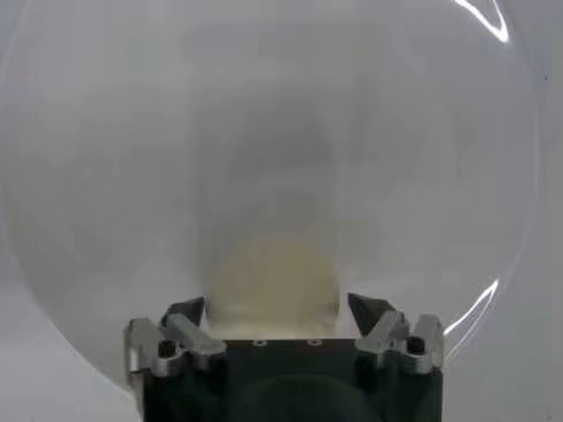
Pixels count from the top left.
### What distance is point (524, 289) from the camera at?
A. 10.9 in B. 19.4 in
A

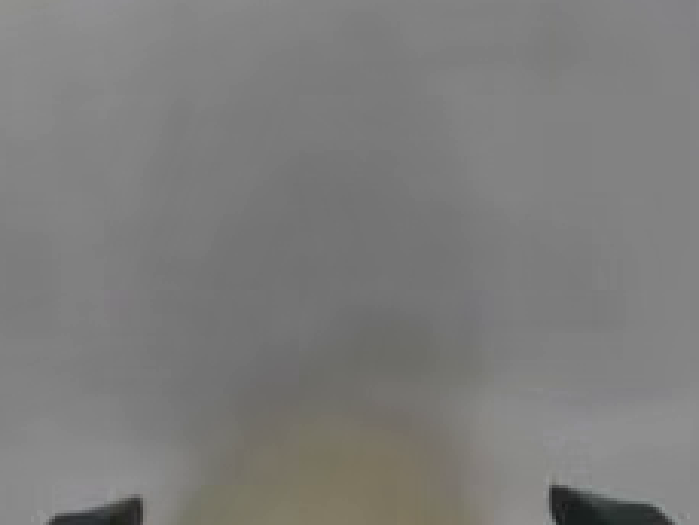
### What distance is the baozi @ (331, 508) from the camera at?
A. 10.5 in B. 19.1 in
A

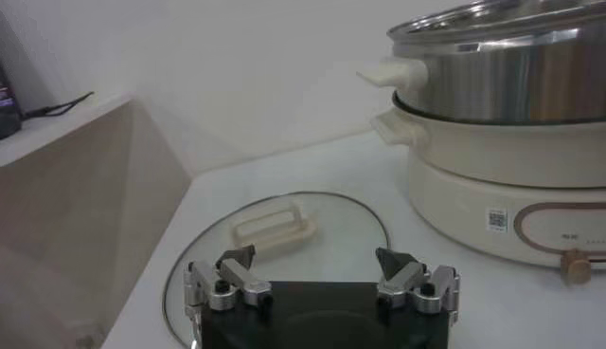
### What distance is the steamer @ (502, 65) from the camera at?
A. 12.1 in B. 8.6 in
B

